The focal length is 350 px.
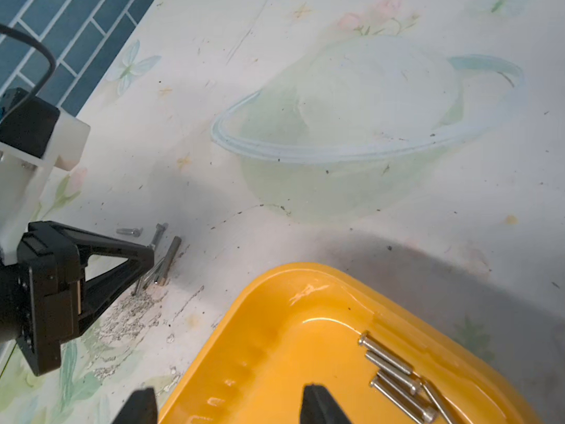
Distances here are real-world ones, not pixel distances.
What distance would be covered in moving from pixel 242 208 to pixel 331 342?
13.9 centimetres

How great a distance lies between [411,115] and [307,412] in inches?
10.83

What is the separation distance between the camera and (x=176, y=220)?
0.360 meters

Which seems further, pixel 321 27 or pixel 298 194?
pixel 321 27

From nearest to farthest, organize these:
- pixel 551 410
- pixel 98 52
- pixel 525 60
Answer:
pixel 551 410
pixel 525 60
pixel 98 52

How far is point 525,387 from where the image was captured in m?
0.222

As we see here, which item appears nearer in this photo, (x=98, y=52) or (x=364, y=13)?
(x=364, y=13)

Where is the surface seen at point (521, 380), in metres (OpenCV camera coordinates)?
(0.128, 0.086, 0.224)

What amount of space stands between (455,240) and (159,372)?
0.250 metres

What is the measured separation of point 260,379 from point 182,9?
0.532 meters

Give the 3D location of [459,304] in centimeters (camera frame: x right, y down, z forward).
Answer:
(10.8, 5.4, 24.8)

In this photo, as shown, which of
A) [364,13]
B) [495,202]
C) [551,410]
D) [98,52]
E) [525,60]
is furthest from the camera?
[98,52]

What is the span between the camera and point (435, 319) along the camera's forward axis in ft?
0.814

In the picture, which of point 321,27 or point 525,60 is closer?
point 525,60

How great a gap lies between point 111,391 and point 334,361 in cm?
20.4

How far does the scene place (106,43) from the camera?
592 millimetres

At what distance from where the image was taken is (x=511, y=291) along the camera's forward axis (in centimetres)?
24.3

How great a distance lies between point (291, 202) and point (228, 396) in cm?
15.5

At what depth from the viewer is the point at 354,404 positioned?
24.0cm

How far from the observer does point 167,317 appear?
0.314 meters

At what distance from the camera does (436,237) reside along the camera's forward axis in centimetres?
27.0

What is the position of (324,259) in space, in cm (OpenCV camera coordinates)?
(3.0, 3.5, 28.9)

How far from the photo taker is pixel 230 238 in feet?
1.073
